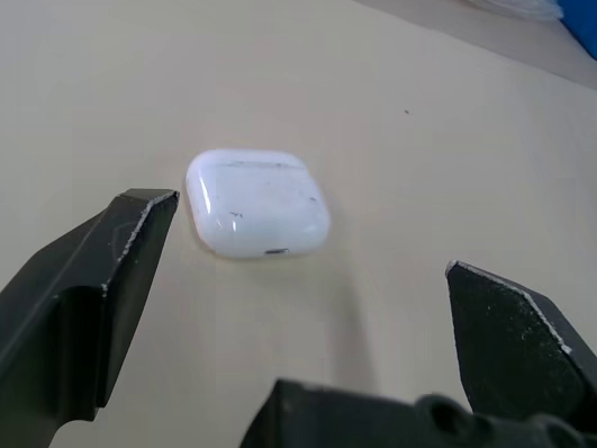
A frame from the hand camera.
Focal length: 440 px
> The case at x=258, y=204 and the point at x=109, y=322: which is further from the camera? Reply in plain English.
Looking at the case at x=258, y=204 and the point at x=109, y=322, the one further back is the case at x=258, y=204.
